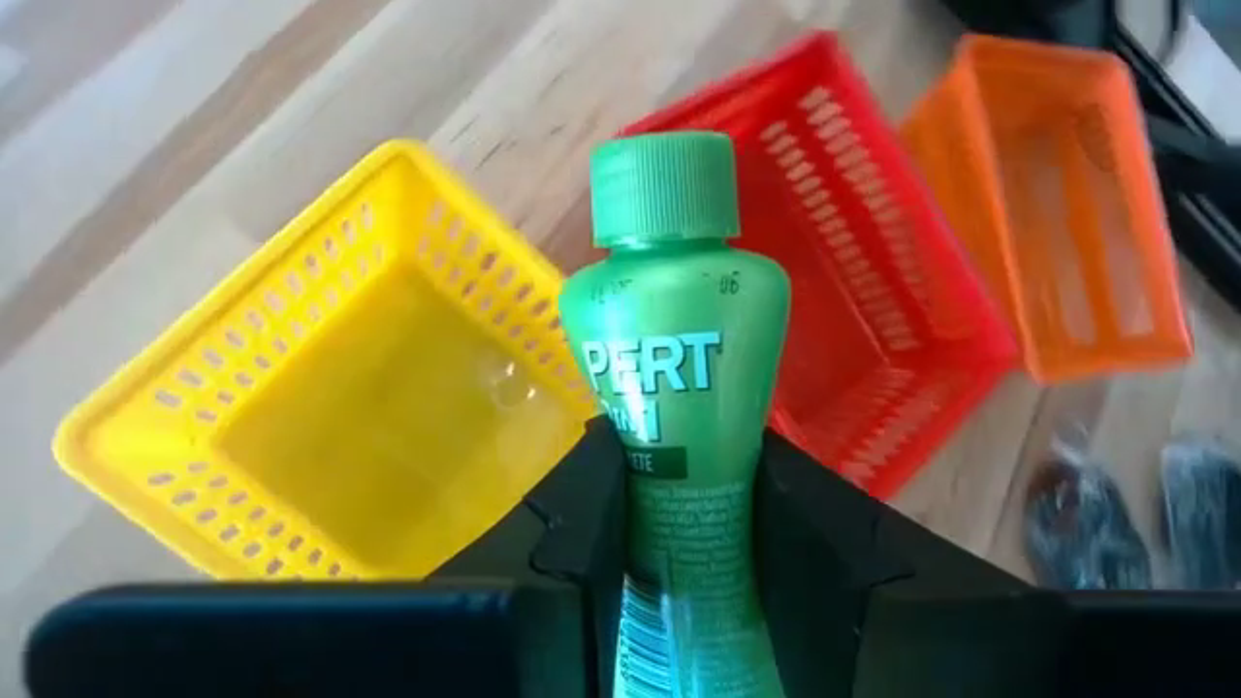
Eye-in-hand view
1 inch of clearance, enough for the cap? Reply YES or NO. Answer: YES.
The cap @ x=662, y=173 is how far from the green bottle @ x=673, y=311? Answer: Around 0.7 inches, point to point.
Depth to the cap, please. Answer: Approximately 3.2 inches.
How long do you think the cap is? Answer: I'd guess 0.8 inches.
